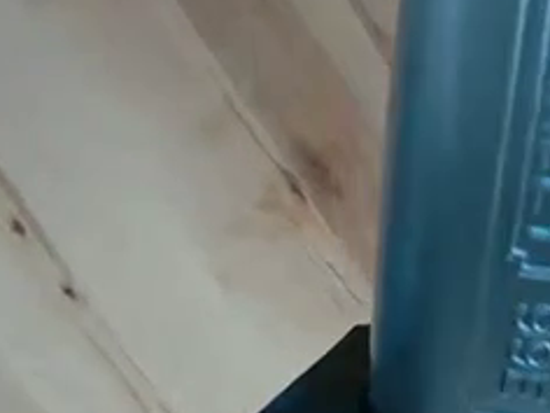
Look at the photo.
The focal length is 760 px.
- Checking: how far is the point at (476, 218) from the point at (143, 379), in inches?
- 9.3 in
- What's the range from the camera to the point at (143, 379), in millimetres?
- 283 mm
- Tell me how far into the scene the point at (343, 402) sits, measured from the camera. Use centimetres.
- 7.8 cm
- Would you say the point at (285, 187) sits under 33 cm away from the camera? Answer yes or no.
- yes
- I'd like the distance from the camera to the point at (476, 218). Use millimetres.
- 63 mm
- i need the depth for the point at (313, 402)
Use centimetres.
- 7.9 cm
